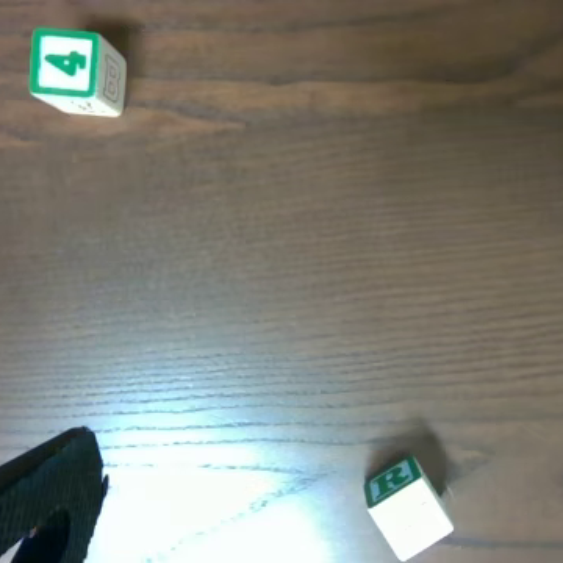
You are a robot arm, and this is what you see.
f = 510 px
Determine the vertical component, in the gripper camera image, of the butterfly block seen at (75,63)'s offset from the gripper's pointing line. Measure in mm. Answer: Up by 66 mm
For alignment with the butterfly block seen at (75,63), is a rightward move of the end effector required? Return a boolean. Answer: False
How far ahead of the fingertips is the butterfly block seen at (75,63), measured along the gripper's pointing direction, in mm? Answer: 168 mm
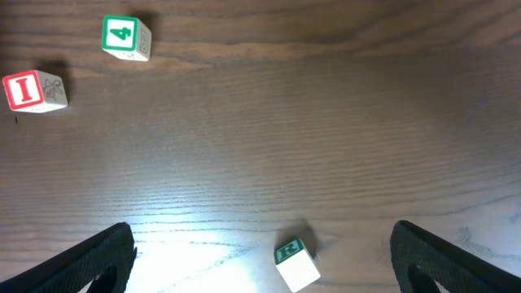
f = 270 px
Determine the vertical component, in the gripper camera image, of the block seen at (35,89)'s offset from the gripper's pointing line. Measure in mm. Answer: Up by 21 mm
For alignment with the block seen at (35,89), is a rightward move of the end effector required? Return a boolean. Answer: False
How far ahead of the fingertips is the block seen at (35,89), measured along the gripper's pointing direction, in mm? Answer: 150 mm
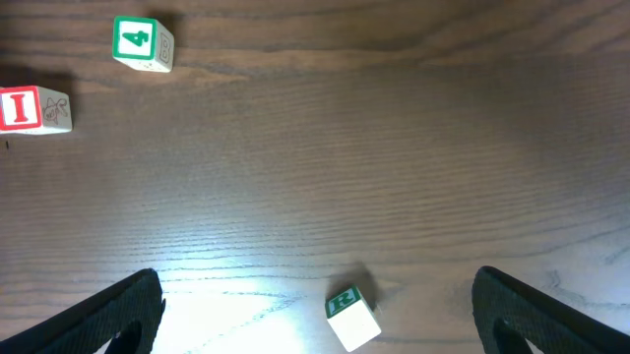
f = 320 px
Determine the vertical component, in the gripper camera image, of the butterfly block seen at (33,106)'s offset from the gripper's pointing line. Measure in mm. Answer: Up by 23 mm
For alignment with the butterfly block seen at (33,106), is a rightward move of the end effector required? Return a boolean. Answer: False
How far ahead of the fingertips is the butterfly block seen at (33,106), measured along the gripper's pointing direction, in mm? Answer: 148 mm
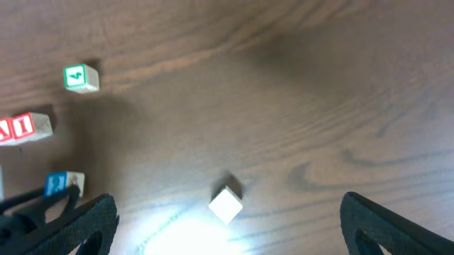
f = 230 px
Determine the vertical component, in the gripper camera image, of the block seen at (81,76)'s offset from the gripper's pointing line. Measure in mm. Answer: Up by 6 mm
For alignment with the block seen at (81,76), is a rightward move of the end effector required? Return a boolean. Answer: False
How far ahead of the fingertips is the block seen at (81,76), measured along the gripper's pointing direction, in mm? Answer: 228 mm
